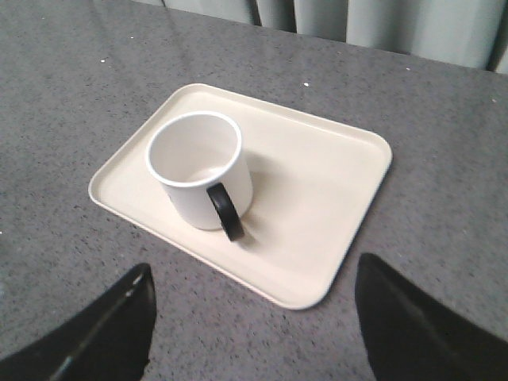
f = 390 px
Q1. Identify the handle and give its position relative to the camera as x, y, z in inches, using the axes x right, y up, z backward.
A1. (-1.0, -0.8, -13.2)

Q2. Determine the vector, in inches, from the camera's origin to the white mug, with components along x right, y up, z backward.
A2. (-2.5, 1.0, -17.1)

